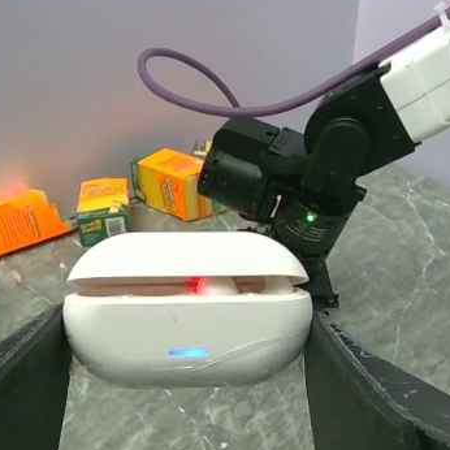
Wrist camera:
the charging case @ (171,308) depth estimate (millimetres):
129
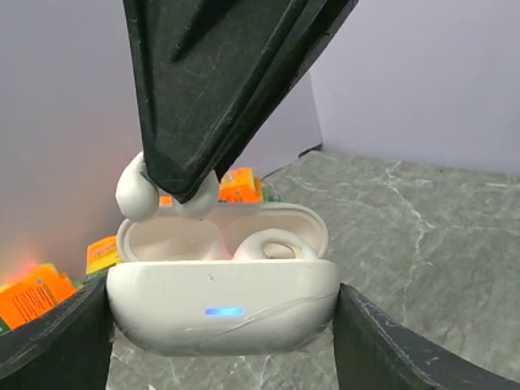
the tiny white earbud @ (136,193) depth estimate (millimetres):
132
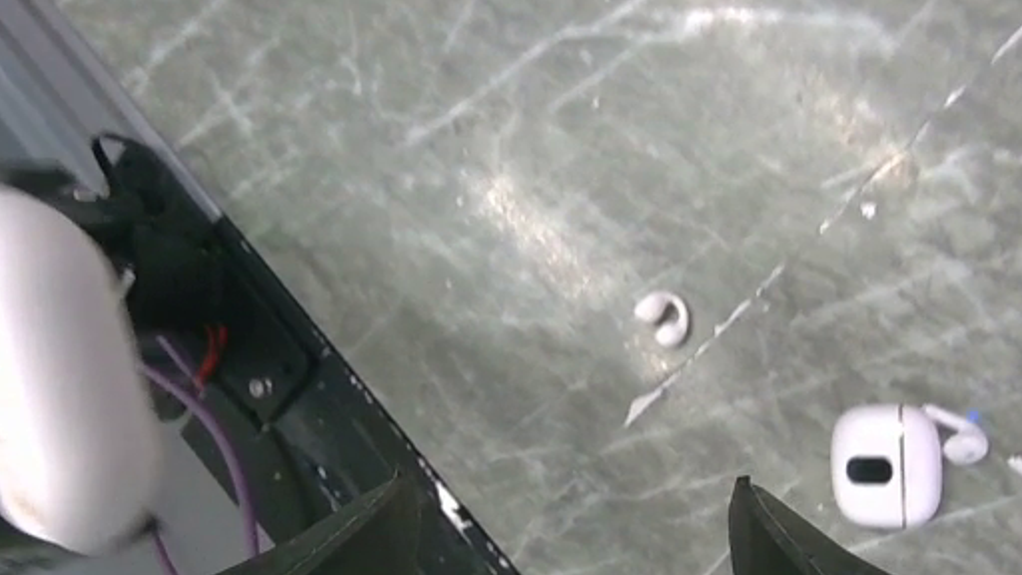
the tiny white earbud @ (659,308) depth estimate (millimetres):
380
